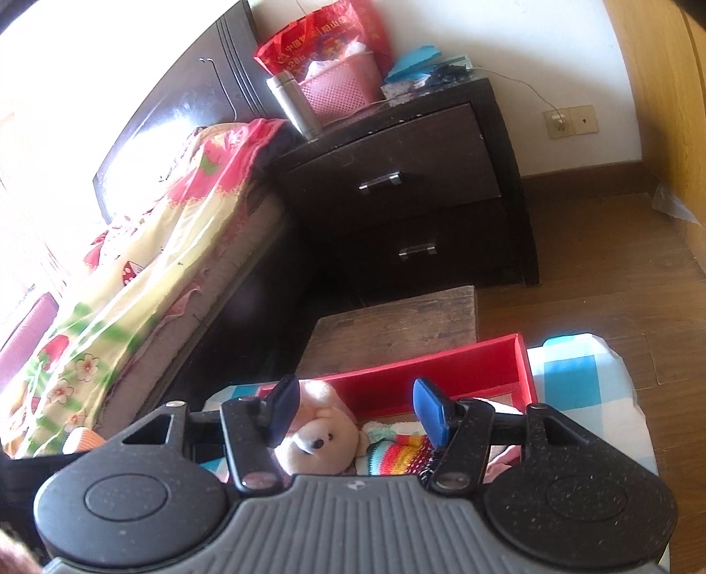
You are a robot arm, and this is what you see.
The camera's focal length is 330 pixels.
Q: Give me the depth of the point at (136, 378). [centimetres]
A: 44.0 centimetres
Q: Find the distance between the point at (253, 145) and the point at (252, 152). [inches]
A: 1.3 inches
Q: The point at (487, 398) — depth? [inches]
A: 11.5 inches
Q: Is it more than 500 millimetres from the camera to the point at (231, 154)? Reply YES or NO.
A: YES
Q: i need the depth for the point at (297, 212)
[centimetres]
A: 77.2 centimetres
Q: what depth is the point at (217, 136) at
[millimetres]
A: 800 millimetres
